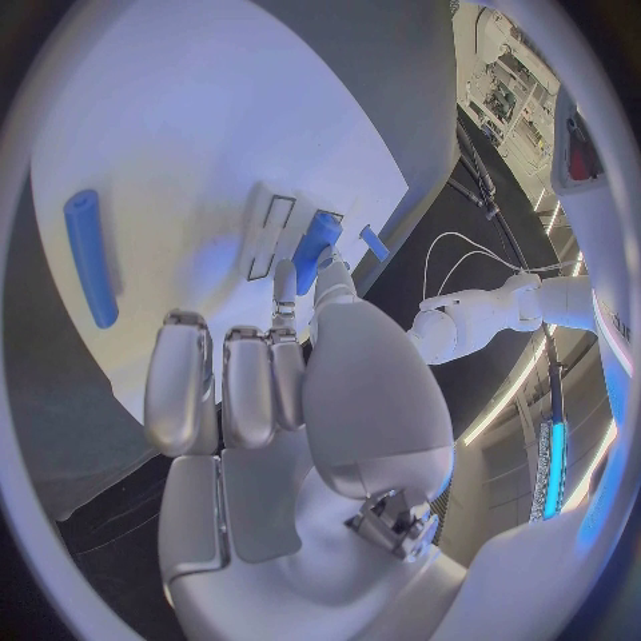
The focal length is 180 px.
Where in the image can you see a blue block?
(317,246)

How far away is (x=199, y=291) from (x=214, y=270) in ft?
0.053

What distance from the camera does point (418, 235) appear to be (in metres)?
0.583

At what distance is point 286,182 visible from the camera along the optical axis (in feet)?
0.324

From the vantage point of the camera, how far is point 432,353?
28.3cm

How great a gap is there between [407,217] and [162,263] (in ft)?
1.569

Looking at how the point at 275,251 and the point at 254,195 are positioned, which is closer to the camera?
the point at 254,195

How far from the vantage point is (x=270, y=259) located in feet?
0.401

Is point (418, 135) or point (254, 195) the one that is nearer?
point (254, 195)

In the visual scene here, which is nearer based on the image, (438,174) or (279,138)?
(279,138)

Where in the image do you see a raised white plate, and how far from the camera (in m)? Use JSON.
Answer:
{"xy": [273, 231], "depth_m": 0.107}

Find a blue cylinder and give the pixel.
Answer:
(90, 258)

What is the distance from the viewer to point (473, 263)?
48.8cm

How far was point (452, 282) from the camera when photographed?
549mm

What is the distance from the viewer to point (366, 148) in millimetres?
121

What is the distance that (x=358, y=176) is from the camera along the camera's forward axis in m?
0.143

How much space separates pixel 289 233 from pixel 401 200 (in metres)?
0.255

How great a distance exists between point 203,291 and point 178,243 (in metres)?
0.039

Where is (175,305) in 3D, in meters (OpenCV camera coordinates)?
(-0.090, -0.008, 0.096)

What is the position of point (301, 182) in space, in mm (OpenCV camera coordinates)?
(-9, -74, 107)
